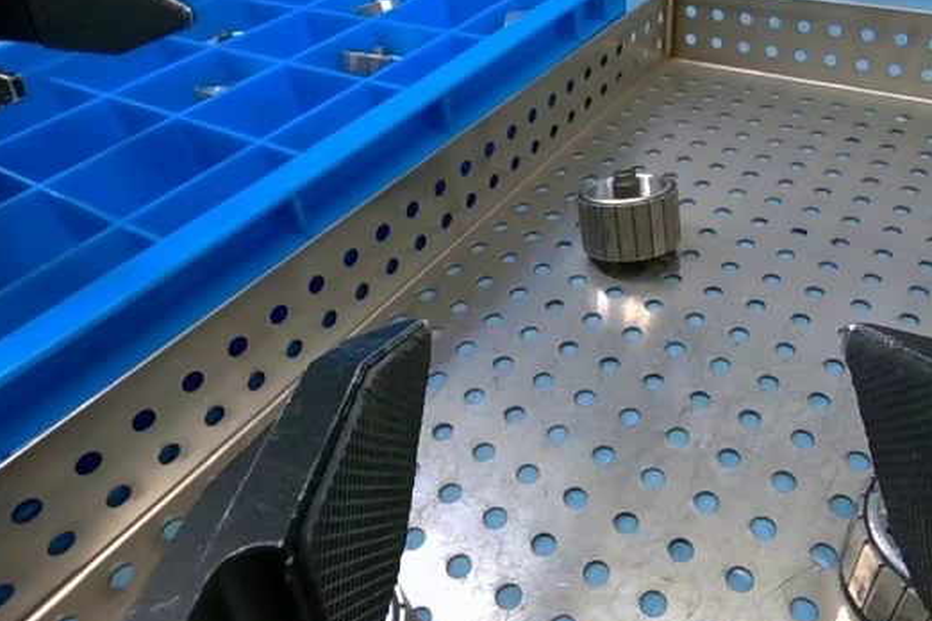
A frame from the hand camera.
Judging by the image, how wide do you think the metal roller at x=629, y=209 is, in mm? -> Something like 35 millimeters.
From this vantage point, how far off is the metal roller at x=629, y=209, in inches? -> Its depth is about 9.3 inches.
